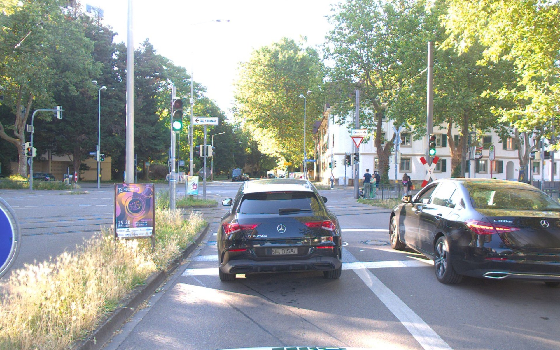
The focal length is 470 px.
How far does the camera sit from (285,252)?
586 cm

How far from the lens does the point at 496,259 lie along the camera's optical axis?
5481mm

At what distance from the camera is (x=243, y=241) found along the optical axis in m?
5.82

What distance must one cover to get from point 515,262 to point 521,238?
300 millimetres

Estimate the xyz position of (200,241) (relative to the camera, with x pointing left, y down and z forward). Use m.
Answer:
(1.94, 1.53, 10.86)

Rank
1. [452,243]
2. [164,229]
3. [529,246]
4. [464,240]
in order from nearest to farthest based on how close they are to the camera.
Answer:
[529,246], [464,240], [452,243], [164,229]

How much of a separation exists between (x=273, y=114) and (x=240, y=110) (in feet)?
19.0

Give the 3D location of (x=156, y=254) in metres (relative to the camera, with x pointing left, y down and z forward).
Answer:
(2.04, 1.25, 7.50)

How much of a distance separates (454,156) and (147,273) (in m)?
46.6

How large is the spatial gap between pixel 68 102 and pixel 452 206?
54459mm

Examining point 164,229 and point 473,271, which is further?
point 164,229

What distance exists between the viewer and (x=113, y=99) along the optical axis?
54409 mm

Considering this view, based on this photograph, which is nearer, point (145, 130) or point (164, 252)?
point (164, 252)

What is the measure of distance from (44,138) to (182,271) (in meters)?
54.5

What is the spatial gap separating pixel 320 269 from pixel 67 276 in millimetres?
3017

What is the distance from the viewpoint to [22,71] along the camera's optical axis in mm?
35101

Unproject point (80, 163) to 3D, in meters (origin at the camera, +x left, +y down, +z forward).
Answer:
(24.88, -0.98, 57.32)

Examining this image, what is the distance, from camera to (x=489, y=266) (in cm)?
569

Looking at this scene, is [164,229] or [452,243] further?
[164,229]

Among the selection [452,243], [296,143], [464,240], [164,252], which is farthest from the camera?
[296,143]

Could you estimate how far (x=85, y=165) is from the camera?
61999 mm

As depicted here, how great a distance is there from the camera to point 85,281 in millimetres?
5623

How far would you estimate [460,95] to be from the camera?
31.8 m
